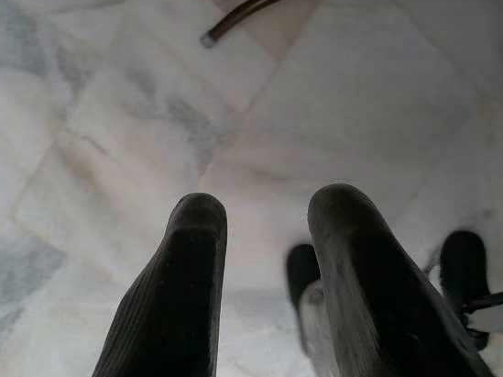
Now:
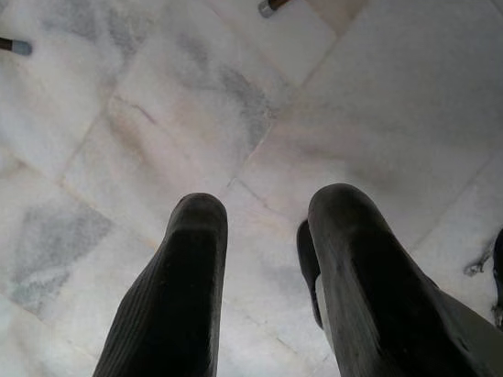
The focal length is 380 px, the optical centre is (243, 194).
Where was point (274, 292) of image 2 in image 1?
[230, 315]
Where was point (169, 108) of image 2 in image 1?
[118, 138]
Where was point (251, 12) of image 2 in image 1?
[193, 44]
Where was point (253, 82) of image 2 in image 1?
[199, 109]
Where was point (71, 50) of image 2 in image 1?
[21, 87]
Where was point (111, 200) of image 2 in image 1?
[64, 232]
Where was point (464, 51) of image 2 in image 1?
[397, 73]
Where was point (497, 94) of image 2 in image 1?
[429, 111]
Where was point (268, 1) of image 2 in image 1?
[209, 32]
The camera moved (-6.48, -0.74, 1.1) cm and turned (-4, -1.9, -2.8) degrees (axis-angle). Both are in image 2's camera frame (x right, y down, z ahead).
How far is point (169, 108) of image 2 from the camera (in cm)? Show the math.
In image 1: (118, 138)
Lens distortion: small
Corrected for the turn = (118, 138) rotated by (4, 1.9, 2.8) degrees = (134, 106)
Parallax in x = 134 - 169 = -35 px
Pixels from centre = 134 - 243 = -109 px
Depth = (focal length * move right - pixels from centre * move ahead) / parallax = (380 * (-6.48) - (-109) * 1.1) / (-35) = (-2462.4 - (-119.9)) / (-35) = -2342.5 / (-35) = 66.9 cm
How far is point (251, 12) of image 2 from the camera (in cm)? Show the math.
In image 1: (193, 44)
Lens distortion: small
Corrected for the turn = (193, 44) rotated by (4, 1.9, 2.8) degrees = (213, 11)
Parallax in x = 213 - 251 = -38 px
Pixels from centre = 213 - 243 = -30 px
Depth = (focal length * move right - pixels from centre * move ahead) / parallax = (380 * (-6.48) - (-30) * 1.1) / (-38) = (-2462.4 - (-33)) / (-38) = -2429.4 / (-38) = 63.9 cm
